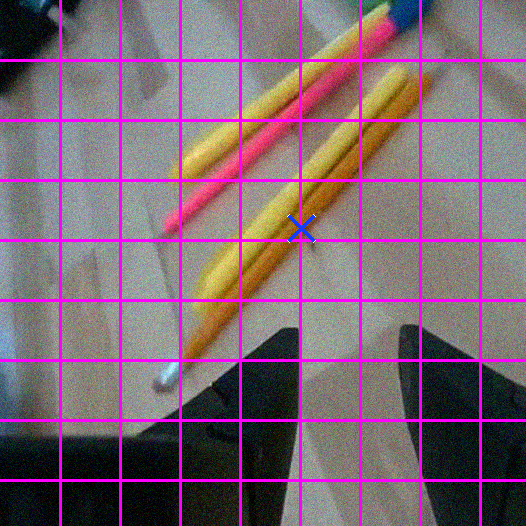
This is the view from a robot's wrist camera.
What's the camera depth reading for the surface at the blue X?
~19.9 cm
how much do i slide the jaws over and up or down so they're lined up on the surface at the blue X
left 1.3 cm; up 0.3 cm
